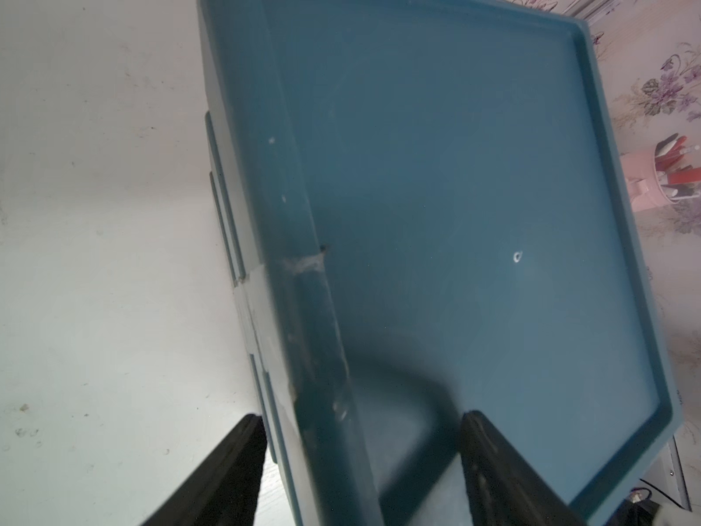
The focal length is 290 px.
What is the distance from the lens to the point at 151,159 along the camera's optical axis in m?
0.264

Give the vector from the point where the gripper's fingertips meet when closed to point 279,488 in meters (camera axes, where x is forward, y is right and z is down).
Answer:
(0.182, -0.069, 0.145)

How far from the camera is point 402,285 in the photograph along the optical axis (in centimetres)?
9.6

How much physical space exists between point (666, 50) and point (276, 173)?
2.590 ft

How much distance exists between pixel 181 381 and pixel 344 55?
0.266m

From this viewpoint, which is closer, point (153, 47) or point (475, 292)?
point (475, 292)

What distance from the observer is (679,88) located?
1.589 ft

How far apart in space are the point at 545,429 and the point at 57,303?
1.057 feet

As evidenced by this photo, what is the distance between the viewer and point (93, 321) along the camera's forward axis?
24.0 cm

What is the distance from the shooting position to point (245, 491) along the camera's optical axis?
0.275 feet

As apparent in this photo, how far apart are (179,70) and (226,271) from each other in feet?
0.588

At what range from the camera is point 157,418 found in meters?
0.249

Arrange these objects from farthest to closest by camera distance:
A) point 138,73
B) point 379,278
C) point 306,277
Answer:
point 138,73 > point 379,278 > point 306,277

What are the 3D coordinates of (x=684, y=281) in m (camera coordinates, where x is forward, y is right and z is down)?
(0.520, 0.627, 0.033)

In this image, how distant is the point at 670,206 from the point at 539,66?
2.083 feet

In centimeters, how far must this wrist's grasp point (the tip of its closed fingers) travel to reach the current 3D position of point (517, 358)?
6.5

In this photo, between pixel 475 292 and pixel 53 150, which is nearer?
pixel 475 292

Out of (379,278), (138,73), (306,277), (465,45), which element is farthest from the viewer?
(138,73)

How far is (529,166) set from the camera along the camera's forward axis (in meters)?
0.128

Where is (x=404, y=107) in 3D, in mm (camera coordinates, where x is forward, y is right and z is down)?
(102, 19, -51)

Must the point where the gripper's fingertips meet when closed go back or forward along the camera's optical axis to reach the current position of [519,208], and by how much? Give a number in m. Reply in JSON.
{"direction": "forward", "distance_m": 0.027}

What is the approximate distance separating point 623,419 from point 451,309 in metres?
0.116

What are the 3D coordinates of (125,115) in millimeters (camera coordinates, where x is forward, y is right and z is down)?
(259, -191, -117)

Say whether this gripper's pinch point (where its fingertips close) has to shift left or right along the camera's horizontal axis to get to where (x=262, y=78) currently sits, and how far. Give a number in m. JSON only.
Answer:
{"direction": "left", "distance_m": 0.027}

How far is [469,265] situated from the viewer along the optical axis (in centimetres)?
10.8

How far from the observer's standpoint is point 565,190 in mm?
137

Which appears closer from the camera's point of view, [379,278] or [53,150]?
[379,278]
